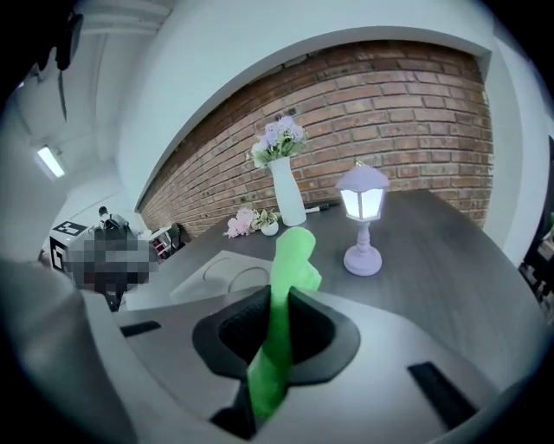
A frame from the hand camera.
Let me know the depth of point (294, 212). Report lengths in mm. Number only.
456

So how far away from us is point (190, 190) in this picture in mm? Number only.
1044

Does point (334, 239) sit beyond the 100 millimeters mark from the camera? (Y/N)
Y

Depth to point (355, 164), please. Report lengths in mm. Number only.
493

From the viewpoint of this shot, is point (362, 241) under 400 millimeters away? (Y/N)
Y

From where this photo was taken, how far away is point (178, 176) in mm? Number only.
1031

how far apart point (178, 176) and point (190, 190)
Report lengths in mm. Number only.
206

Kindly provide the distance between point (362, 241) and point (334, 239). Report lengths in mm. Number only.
124

